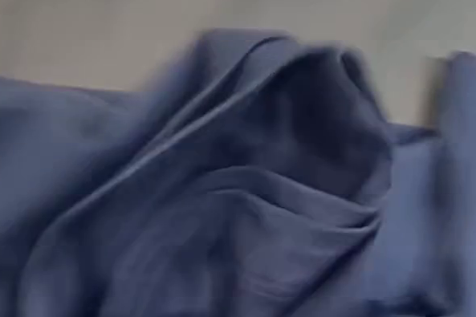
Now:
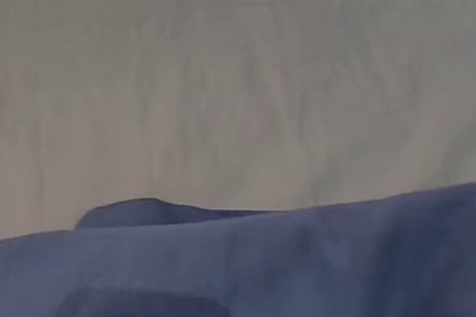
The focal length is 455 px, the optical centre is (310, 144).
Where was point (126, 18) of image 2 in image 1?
out of view
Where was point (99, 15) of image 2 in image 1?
out of view
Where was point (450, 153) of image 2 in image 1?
[391, 26]
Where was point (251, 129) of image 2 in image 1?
out of view
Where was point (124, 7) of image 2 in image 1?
out of view
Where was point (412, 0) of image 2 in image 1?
out of view
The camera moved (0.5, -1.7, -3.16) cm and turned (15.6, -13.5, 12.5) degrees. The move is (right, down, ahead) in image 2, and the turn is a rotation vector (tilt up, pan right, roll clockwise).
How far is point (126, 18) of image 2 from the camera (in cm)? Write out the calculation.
Same point in image 1: out of view, so can't triangulate
Estimated depth ≈ 24.8 cm
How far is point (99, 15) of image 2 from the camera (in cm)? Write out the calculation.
Same point in image 1: out of view, so can't triangulate
Estimated depth ≈ 24.6 cm
